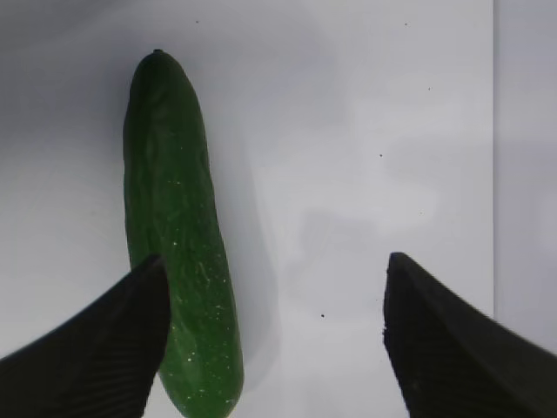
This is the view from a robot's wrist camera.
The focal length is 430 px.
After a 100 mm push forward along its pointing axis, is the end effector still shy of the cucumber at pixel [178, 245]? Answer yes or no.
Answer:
no
